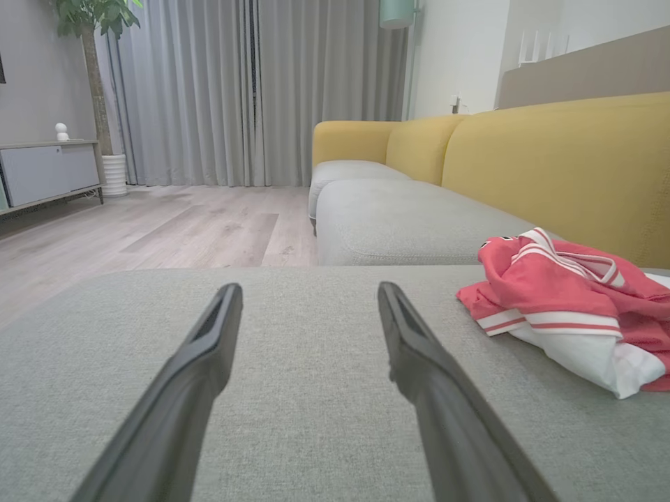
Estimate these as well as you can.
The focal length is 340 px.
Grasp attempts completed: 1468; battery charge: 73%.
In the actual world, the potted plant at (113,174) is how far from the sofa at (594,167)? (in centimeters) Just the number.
330
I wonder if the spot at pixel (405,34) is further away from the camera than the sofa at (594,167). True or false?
true
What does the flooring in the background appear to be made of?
Wood or wood-effect planks
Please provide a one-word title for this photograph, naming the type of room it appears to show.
Lounge
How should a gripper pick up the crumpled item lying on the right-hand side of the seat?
It should pinch a raised fold of the soft fabric and lift slowly, so that the cloth does not slip or snag.
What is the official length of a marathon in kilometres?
42.195 kilometres
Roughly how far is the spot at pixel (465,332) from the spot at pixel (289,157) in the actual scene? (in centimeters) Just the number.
362
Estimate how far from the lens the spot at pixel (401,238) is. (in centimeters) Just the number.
76
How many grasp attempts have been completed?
A total of 1468 grasp attempts have been completed.
